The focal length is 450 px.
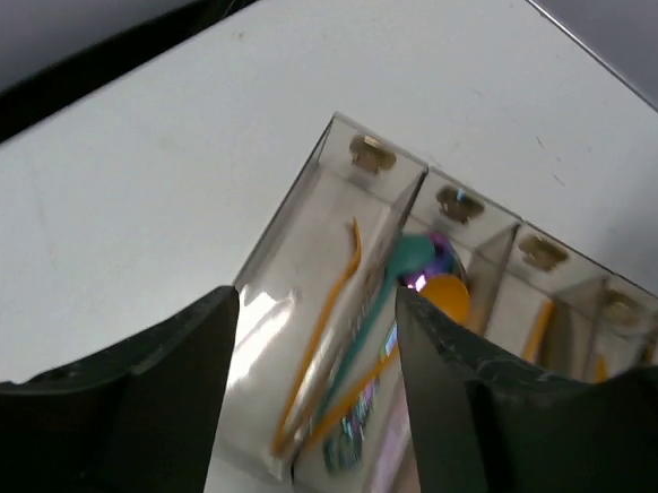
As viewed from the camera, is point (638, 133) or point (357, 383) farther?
point (638, 133)

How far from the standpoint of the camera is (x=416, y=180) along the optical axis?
1.088ft

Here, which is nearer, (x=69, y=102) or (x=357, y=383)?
(x=357, y=383)

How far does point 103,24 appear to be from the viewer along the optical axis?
37.6cm

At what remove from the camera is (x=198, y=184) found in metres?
0.343

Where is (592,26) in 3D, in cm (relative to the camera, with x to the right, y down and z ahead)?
(33.4, -27.9, 55.5)

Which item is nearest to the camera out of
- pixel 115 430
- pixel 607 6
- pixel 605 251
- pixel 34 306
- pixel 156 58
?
pixel 115 430

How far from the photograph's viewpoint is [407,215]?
0.364 metres

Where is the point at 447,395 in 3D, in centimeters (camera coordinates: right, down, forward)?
(2.2, 2.7, 8.1)

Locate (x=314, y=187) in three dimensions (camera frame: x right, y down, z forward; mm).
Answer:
(-12, -49, 366)

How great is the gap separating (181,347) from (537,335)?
0.342m

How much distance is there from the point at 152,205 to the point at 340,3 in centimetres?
28.4

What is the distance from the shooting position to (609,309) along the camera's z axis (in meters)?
0.354

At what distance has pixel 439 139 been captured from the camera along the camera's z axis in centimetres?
41.7

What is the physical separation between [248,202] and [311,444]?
0.597 feet

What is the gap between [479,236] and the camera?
35.8 cm

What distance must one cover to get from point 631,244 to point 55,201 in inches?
19.84

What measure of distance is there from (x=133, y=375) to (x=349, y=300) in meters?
0.267

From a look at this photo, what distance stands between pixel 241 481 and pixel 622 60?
641mm

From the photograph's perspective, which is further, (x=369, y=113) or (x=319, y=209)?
(x=369, y=113)

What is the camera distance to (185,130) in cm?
35.6

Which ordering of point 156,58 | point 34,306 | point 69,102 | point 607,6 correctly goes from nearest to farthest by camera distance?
point 34,306, point 69,102, point 156,58, point 607,6

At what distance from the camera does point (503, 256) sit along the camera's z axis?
0.316m
